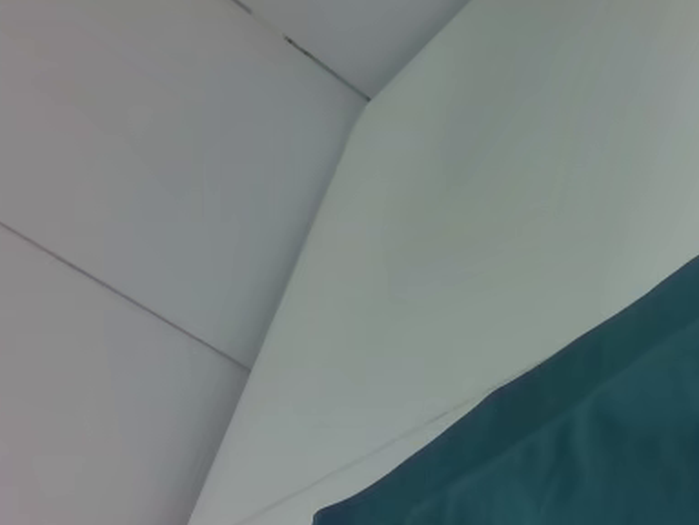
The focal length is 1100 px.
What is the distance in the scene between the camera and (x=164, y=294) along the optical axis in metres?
1.12

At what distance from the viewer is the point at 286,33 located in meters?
1.29

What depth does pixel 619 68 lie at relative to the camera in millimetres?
718

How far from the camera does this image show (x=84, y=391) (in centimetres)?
103.6

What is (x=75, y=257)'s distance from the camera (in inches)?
42.68

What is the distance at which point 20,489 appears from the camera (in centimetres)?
97.1

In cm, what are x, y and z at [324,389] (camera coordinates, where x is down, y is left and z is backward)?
(10.0, 2.0, -87.3)

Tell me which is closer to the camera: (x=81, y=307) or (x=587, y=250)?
(x=587, y=250)

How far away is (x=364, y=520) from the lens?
641 millimetres

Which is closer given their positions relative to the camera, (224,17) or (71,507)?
(71,507)

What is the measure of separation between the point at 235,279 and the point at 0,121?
269 mm

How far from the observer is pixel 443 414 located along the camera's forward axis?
0.65 metres

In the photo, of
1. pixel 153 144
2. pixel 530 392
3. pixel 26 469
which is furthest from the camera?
pixel 153 144

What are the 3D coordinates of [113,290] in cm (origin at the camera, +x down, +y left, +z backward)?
(2.8, 22.7, -109.3)

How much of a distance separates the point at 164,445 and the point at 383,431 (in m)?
0.39

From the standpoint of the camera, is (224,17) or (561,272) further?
(224,17)

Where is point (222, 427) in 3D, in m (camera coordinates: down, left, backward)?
(0.162, 0.124, -1.088)

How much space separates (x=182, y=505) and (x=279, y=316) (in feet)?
0.69

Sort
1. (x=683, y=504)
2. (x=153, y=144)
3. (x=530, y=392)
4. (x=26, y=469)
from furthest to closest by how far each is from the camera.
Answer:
(x=153, y=144)
(x=26, y=469)
(x=530, y=392)
(x=683, y=504)

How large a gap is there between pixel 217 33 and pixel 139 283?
0.32m

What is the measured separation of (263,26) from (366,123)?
161 mm

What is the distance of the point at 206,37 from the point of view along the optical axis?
124.7 cm

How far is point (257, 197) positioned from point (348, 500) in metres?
0.58
